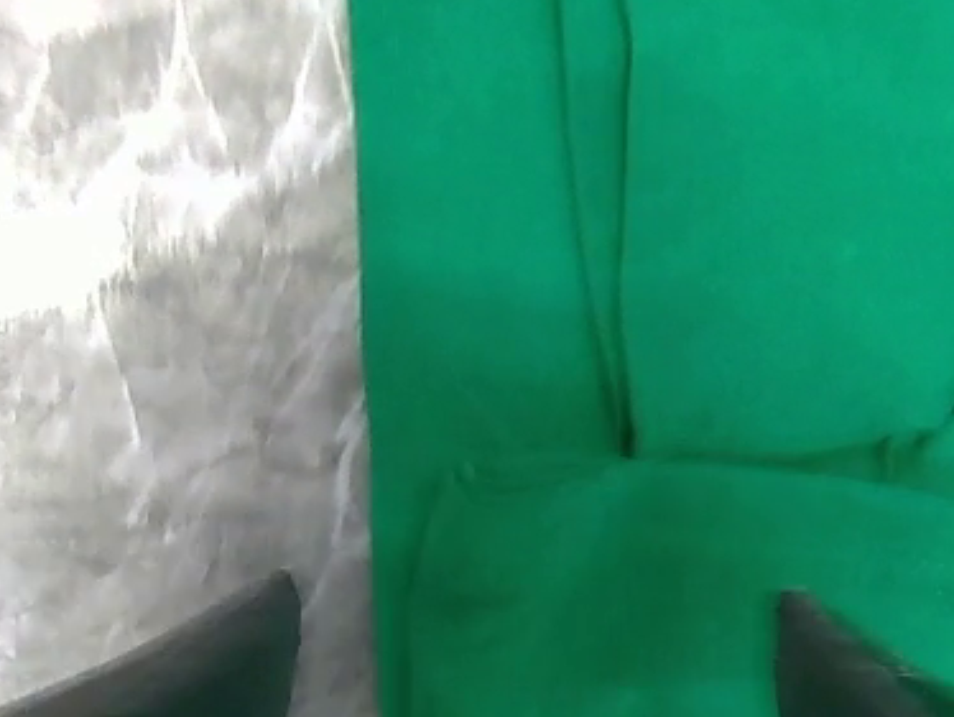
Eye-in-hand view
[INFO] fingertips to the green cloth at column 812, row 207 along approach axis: 9.4 centimeters
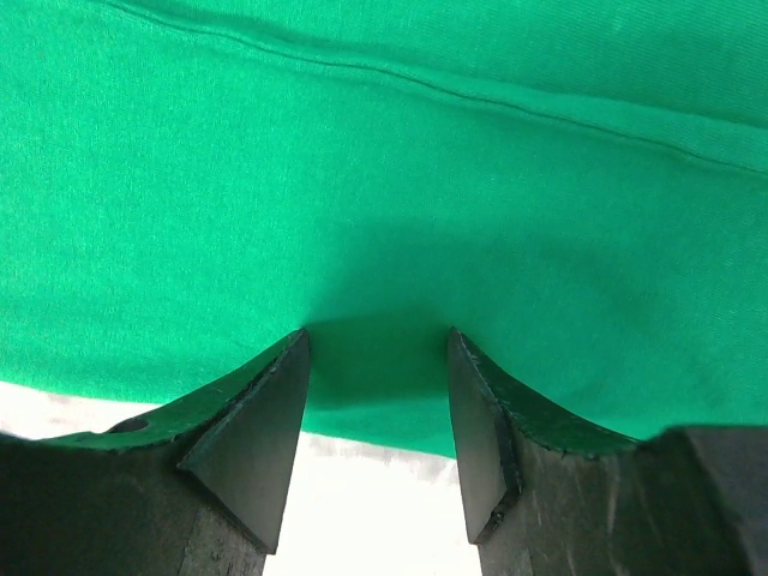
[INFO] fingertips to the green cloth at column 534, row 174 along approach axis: 2.2 centimeters
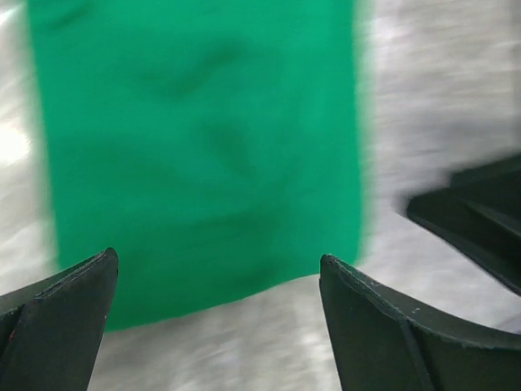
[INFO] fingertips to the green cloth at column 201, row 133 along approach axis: 10.7 centimeters
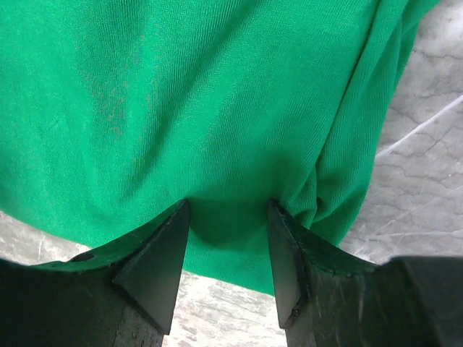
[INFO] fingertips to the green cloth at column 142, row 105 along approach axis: 2.0 centimeters
